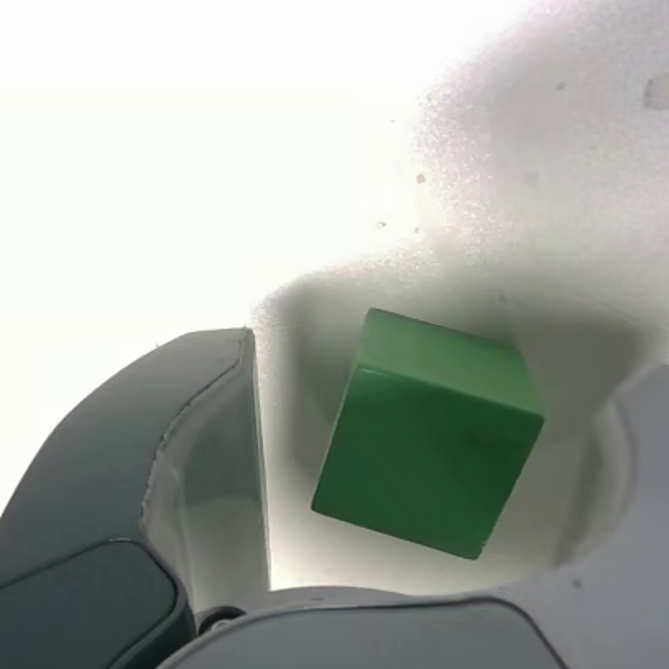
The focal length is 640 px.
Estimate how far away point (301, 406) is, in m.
0.184
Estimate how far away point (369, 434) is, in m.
0.139
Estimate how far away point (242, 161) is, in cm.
16.0
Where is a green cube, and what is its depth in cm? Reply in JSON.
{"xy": [439, 419], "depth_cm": 13.4}
